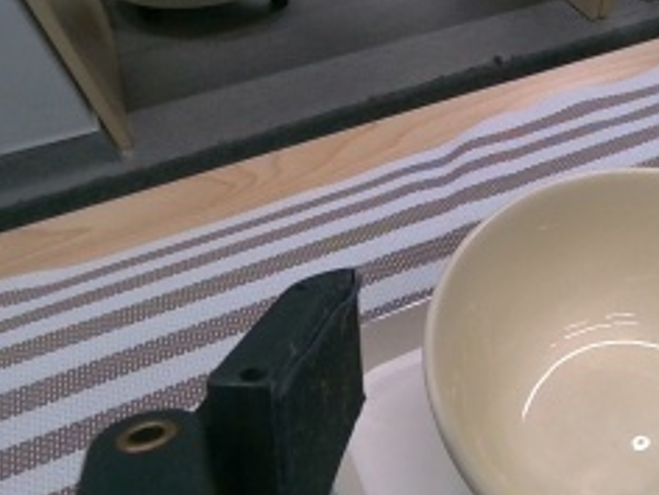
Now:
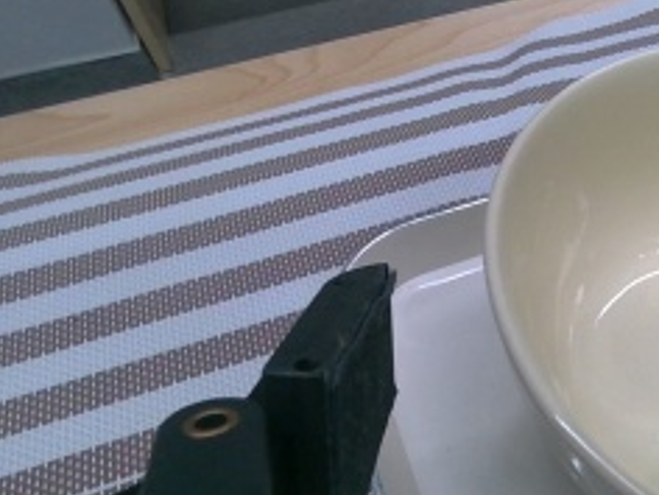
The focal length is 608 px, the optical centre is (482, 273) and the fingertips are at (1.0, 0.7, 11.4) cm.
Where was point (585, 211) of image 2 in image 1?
[509, 307]
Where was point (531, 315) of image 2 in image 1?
[467, 410]
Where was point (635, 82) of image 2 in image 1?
[562, 195]
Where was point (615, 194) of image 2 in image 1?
[532, 293]
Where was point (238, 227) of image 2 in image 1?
[220, 331]
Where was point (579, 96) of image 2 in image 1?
[517, 208]
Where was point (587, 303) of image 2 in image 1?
[514, 392]
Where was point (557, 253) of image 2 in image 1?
[486, 348]
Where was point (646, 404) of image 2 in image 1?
[573, 463]
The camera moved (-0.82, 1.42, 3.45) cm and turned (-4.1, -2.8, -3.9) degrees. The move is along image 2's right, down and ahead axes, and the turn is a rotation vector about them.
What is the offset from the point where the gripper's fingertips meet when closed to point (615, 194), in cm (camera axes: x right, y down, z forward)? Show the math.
Same point in image 1: (532, 293)
Lens distortion: small
Without the rotation = (532, 293) rotated by (4.1, 2.8, 3.9) degrees = (562, 254)
Shift in y = 254 − 194 = 60 px
Pixels from centre = 254 − 273 = -19 px
Depth = (focal length × move down − pixels from centre × move ahead) ÷ shift = (608 × 1.42 − (-19) × 3.45) ÷ 60 = (863.36 − (-65.55)) ÷ 60 = 928.91 ÷ 60 = 15.5 cm
Right of the camera = (x − centre x) × depth ÷ focal length = (615 − 482) × 15.5 ÷ 608 = 3.4 cm
Down from the camera = (y − centre y) × depth ÷ focal length = (194 − 273) × 15.5 ÷ 608 = -2.0 cm
Offset = (right, down, depth) − fingertips = (3.4, -2.0, 15.5) − (1.0, 0.7, 11.4) = (2.4, -2.7, 4.1) cm
Between the fingers? no
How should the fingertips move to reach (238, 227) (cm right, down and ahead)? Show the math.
Same point in image 1: (220, 331)
Lens distortion: small
Without the rotation = (220, 331) rotated by (4.1, 2.8, 3.9) degrees = (254, 270)
Shift in y = 270 − 227 = 43 px
Pixels from centre = 270 − 273 = -3 px
Depth = (focal length × move down − pixels from centre × move ahead) ÷ shift = (608 × 1.42 − (-3) × 3.45) ÷ 43 = (863.36 − (-10.35)) ÷ 43 = 873.71 ÷ 43 = 20.3 cm
Right of the camera = (x − centre x) × depth ÷ focal length = (238 − 482) × 20.3 ÷ 608 = -8.1 cm
Down from the camera = (y − centre y) × depth ÷ focal length = (227 − 273) × 20.3 ÷ 608 = -1.5 cm
Offset = (right, down, depth) − fingertips = (-8.1, -1.5, 20.3) − (1.0, 0.7, 11.4) = (-9.1, -2.2, 8.9) cm
Between the fingers? no
